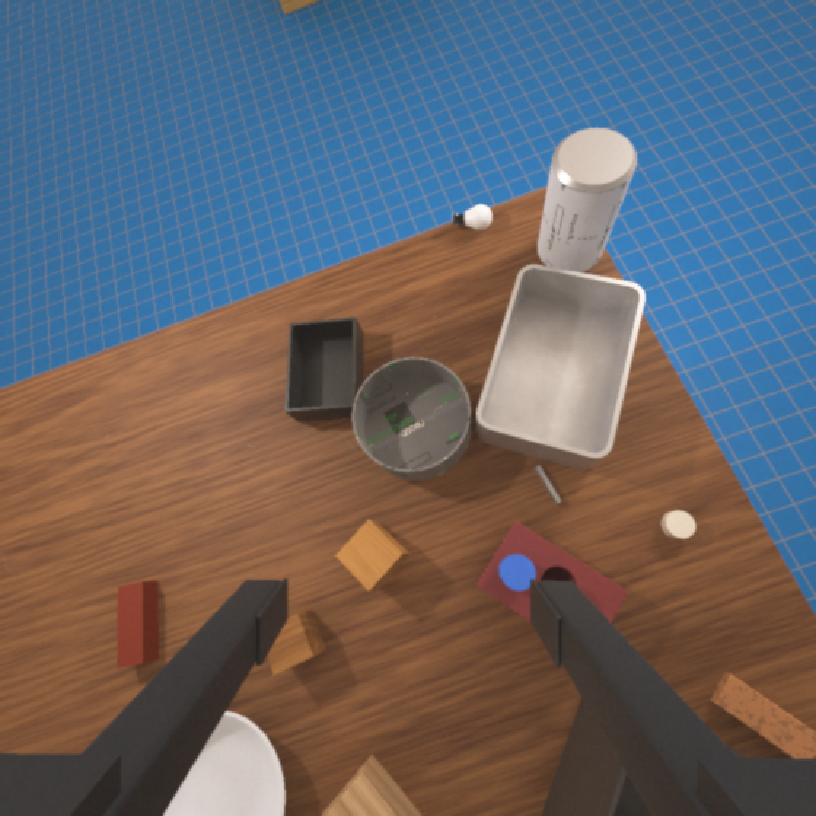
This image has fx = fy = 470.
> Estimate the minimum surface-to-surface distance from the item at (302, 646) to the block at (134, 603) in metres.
0.115
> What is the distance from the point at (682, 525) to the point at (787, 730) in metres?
0.152
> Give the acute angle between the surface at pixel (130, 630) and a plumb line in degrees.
90
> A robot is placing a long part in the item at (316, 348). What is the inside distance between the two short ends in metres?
0.089
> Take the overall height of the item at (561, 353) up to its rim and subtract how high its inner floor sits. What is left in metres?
0.049
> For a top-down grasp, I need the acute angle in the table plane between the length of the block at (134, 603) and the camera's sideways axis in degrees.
79
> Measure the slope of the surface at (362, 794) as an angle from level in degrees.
0
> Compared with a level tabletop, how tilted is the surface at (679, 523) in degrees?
0
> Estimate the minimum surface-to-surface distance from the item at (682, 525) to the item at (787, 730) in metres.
0.100
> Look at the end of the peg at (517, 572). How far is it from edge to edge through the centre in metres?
0.025
